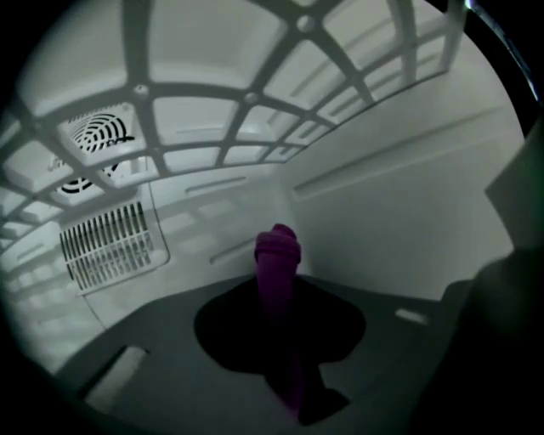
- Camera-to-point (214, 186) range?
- 9.9 centimeters
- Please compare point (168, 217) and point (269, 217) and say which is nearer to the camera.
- point (168, 217)
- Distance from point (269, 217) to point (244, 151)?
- 6.8 centimeters
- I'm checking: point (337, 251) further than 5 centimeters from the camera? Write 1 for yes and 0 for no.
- 1
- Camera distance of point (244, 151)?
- 11.5 centimeters
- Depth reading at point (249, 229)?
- 11.0 centimeters
